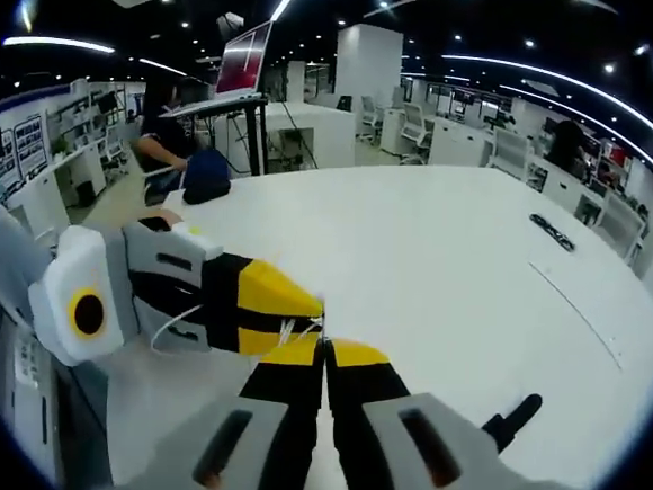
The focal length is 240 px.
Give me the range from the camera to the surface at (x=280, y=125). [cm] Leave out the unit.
171.5
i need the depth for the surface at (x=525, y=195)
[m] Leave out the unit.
0.549
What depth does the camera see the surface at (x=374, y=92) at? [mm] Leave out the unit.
3787
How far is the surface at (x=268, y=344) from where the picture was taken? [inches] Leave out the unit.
4.6
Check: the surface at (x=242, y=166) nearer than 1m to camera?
No
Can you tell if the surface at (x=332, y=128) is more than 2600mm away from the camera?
No
